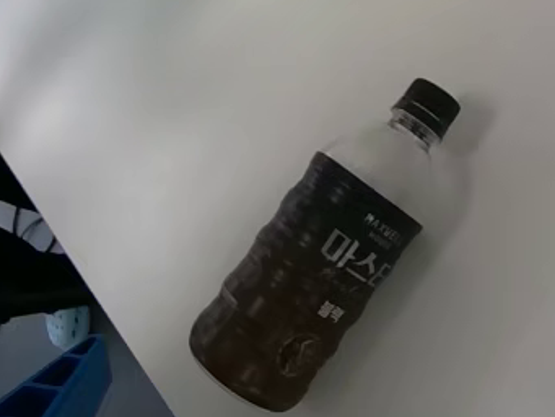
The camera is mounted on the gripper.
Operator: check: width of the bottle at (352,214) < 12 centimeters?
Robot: yes
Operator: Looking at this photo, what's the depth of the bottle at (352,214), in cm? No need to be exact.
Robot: 31 centimeters
